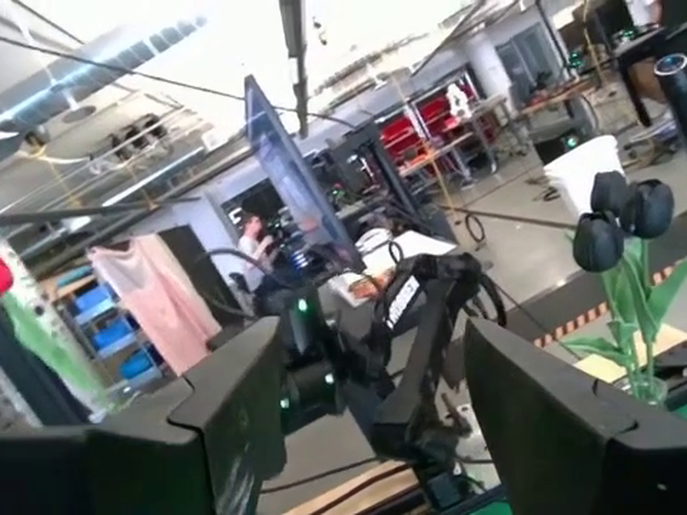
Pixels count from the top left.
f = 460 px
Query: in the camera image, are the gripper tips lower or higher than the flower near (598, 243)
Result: lower
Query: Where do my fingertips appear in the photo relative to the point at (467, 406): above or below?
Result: above
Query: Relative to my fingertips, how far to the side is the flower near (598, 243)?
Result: 18.3 centimetres to the right
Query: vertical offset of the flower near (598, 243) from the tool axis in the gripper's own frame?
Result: 5.0 centimetres down
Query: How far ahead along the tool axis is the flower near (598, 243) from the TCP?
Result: 22.2 centimetres
